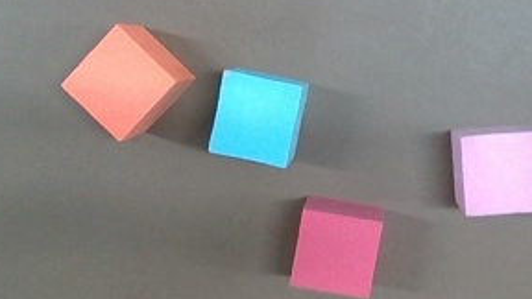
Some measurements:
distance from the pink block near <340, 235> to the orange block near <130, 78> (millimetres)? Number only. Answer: 189
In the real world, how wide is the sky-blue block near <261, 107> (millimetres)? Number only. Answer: 60
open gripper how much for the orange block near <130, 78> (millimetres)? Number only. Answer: 66
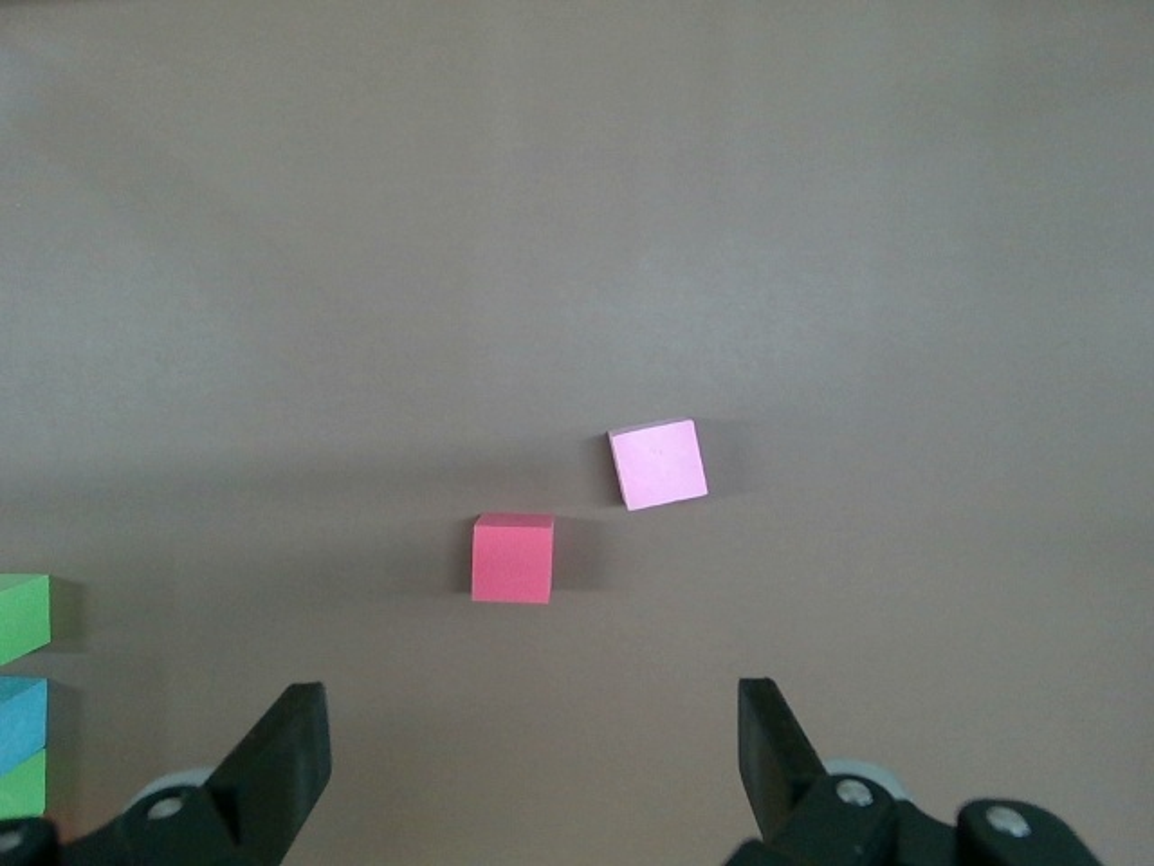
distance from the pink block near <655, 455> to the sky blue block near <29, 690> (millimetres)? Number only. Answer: 562
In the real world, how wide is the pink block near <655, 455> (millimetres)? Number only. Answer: 63
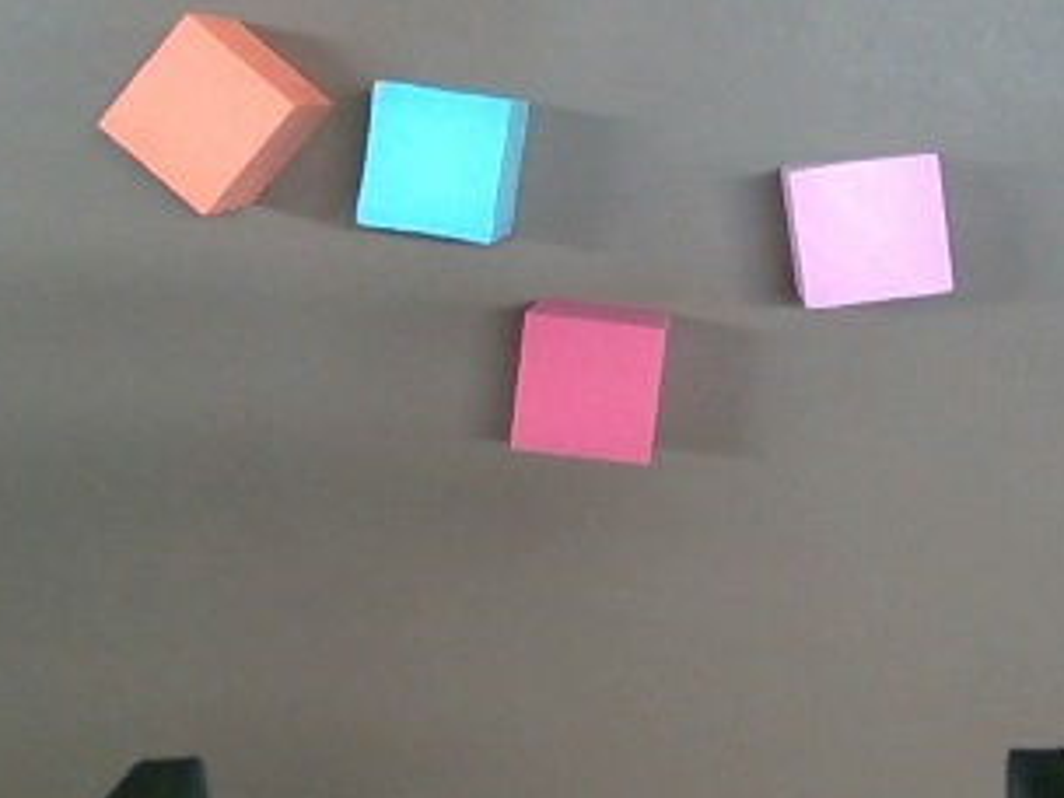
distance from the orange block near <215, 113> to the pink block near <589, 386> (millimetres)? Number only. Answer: 194
